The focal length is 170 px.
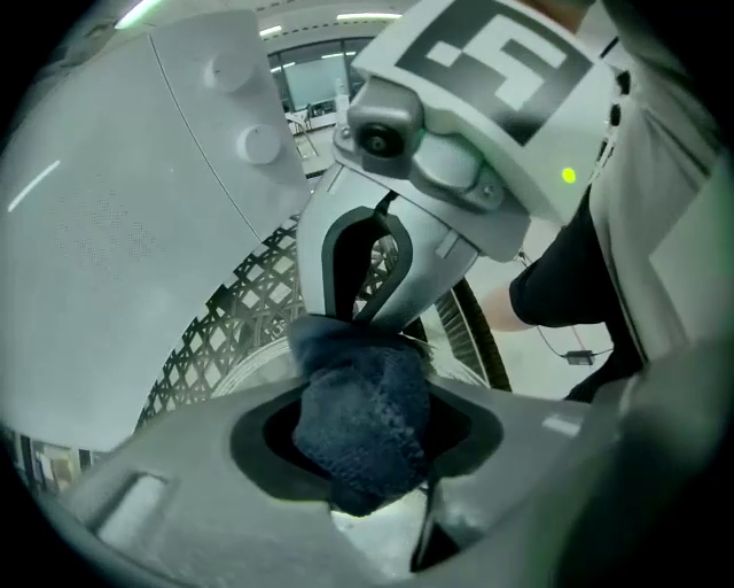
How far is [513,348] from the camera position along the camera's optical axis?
0.695 metres

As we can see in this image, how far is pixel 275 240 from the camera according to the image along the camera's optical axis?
232mm

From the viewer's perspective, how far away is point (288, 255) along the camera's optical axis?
212 millimetres

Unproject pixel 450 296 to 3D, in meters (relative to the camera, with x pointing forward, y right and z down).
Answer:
(0.150, 0.076, 0.007)

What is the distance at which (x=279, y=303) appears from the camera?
0.177 metres

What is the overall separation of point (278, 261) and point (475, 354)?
23.9 cm

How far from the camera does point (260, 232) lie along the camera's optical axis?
17.9 cm

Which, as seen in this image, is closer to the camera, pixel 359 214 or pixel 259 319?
pixel 359 214

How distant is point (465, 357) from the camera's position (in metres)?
0.127

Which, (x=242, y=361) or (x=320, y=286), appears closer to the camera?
(x=320, y=286)

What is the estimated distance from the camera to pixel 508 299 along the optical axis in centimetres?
42.0

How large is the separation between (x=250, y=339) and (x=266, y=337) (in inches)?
0.81

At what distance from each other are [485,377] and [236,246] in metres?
0.265

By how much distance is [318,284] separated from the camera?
108 mm

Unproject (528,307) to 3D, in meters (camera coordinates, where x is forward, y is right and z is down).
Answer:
(0.352, 0.415, 0.046)

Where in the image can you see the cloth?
[361,402]

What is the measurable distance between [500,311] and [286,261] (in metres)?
0.583

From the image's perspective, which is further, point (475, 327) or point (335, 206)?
point (475, 327)
